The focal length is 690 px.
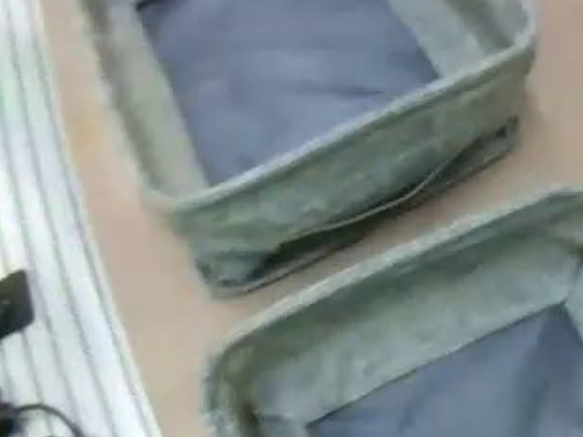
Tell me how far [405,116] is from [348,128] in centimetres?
3.0

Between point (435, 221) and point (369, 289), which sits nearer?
point (369, 289)

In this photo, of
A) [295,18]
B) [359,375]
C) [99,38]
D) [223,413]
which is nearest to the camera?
[223,413]

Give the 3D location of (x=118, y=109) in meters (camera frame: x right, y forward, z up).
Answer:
(-0.095, 0.370, 0.061)

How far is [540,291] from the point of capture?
0.360 m

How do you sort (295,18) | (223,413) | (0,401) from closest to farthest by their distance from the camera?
(223,413) < (295,18) < (0,401)

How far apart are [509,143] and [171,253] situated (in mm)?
223

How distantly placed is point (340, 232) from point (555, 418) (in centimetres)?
16.1

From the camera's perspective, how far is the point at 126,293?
0.444 m

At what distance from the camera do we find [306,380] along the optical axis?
37.3 cm

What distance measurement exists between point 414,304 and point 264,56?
208mm

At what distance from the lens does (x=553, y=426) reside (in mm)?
337

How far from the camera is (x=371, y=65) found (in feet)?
1.470

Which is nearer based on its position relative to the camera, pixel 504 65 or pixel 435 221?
pixel 504 65

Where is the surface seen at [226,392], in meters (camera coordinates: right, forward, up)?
(-0.033, 0.331, -0.084)

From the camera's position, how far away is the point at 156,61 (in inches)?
18.88

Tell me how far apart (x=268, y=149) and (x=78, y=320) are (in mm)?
271

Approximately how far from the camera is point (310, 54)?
0.464 metres

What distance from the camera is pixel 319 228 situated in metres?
0.355

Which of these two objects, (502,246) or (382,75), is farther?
(382,75)

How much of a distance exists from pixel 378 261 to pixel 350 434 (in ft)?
0.365

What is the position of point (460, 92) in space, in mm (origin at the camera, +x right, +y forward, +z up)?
(81, 328, 63)

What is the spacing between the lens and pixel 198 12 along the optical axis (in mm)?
502
